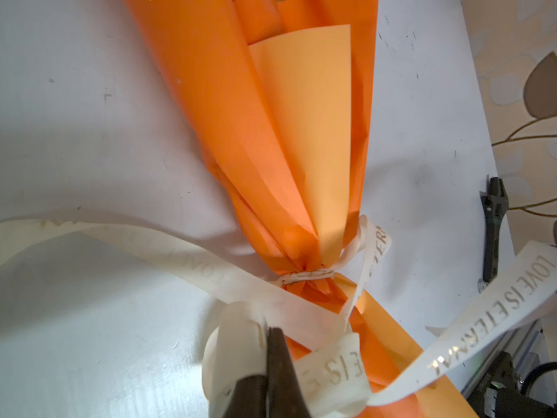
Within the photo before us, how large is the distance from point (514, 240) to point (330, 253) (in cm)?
63.3

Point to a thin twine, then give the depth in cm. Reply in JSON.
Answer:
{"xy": [307, 277], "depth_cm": 17.4}

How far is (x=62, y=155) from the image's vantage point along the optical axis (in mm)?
139

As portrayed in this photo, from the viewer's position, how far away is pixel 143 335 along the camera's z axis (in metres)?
0.151

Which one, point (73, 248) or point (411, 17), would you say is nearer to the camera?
point (73, 248)

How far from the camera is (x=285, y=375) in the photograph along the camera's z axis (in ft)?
0.225

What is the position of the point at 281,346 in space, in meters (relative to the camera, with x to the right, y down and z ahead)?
(0.001, 0.045, 0.081)

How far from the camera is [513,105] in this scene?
0.520 meters

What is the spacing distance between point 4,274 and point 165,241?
82 mm

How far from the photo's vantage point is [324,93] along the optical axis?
5.32 inches

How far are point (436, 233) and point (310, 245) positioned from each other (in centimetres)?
28.3

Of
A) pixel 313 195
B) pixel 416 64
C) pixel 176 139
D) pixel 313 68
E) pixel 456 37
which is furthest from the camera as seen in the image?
pixel 456 37

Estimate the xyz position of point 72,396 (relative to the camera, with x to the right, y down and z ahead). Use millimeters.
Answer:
(-120, 102, 130)

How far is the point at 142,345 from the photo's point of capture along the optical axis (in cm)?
15.0

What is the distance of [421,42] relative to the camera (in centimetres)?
39.6

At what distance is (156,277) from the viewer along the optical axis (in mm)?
158

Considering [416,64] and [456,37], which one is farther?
[456,37]

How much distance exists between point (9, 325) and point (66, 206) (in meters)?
0.066
